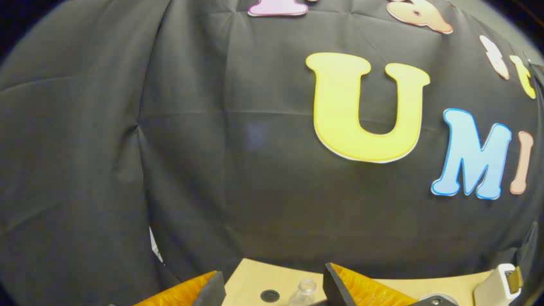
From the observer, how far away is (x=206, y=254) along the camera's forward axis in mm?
683

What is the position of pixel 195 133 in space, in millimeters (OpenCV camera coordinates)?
(-236, -75, 608)

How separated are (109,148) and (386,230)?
92.1 centimetres

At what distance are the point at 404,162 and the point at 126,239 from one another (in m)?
0.917

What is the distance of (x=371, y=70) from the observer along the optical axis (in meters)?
0.487

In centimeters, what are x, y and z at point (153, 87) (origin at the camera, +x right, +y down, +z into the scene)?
(-40.6, -27.3, 59.8)

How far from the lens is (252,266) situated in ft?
2.075

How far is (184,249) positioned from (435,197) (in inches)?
37.11

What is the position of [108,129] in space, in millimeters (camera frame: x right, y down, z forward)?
(-500, -106, 487)

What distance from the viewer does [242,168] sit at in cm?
61.0

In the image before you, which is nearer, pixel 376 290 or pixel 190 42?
pixel 376 290

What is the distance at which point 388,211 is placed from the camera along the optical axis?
53.0 centimetres

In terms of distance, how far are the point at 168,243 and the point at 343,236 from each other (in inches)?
26.62

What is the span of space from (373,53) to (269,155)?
1.531 ft

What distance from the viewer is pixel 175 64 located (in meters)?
0.578

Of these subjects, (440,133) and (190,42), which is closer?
(440,133)

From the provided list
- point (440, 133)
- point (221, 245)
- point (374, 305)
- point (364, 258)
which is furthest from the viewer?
point (221, 245)

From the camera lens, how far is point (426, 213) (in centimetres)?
50.0

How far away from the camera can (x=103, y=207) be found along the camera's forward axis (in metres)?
0.452

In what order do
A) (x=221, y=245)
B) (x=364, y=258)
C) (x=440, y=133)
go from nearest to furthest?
(x=440, y=133)
(x=364, y=258)
(x=221, y=245)

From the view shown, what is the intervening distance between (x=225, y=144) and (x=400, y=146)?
51.0 cm

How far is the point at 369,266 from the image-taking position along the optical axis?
0.567 m

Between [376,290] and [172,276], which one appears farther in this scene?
[172,276]
